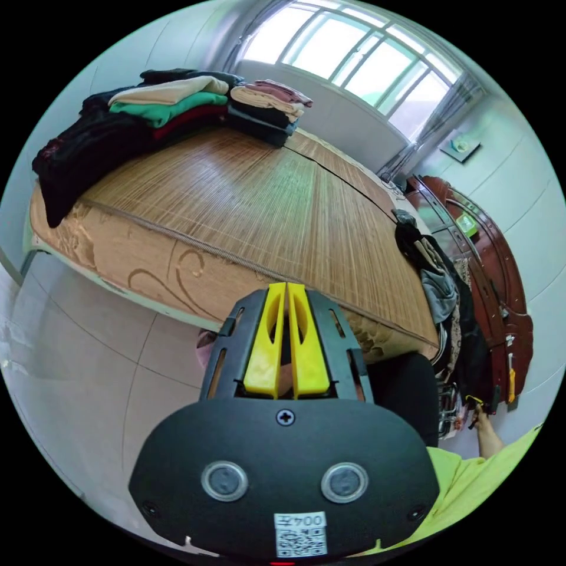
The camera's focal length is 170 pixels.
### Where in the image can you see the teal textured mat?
No teal textured mat in this image.

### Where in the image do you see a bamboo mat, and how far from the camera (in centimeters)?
column 266, row 200, 44.3cm

